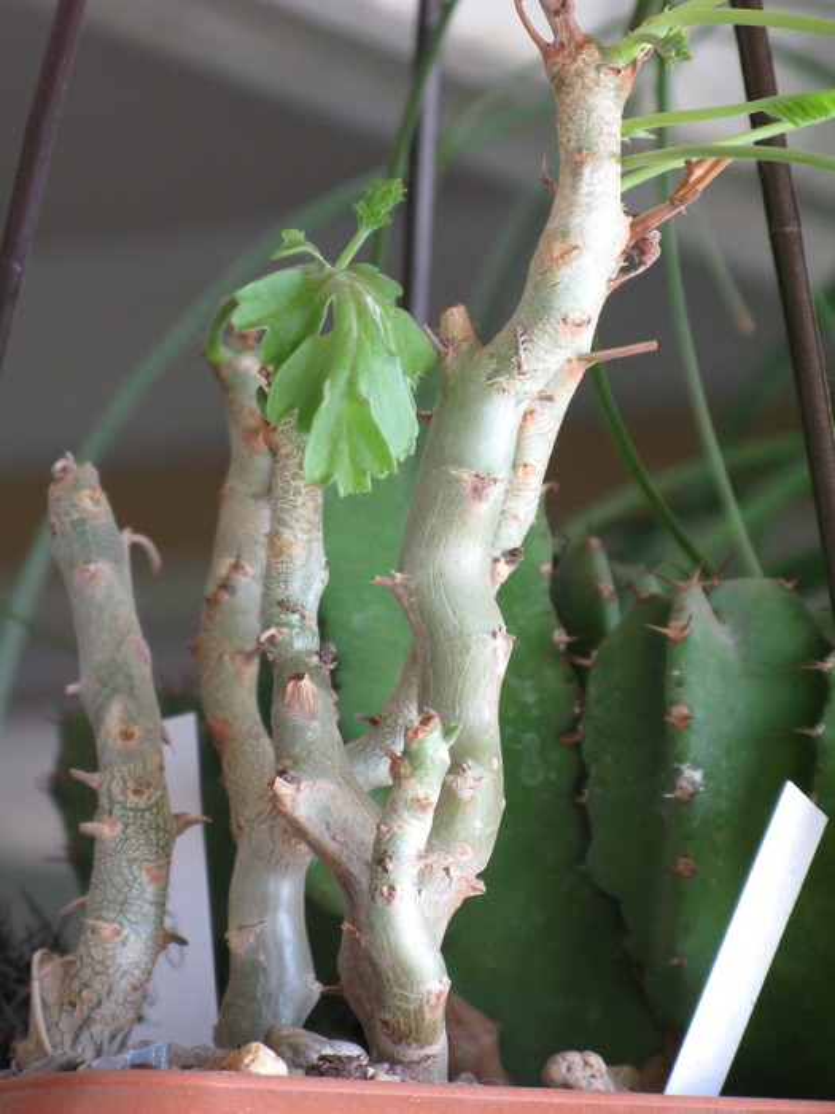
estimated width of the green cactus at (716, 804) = 4.9 cm.
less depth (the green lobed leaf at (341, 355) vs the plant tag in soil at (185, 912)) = The green lobed leaf.
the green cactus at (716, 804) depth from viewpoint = 41.5 cm.
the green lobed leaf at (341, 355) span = 5.1 cm.
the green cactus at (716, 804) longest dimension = 10.3 cm.
